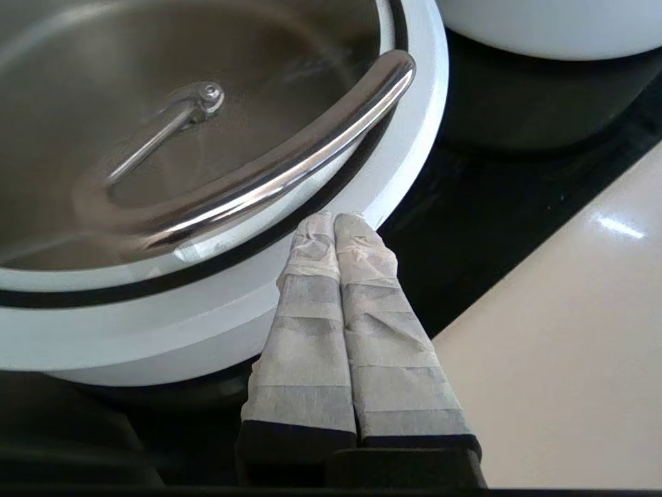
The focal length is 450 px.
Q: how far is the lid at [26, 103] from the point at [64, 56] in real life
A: Approx. 2.0in.
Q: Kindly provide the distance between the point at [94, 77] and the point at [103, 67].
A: Approx. 0.5in.
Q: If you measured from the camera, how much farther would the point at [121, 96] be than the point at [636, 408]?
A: Approx. 2.4in.
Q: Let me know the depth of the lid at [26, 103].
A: Approx. 12.8in.
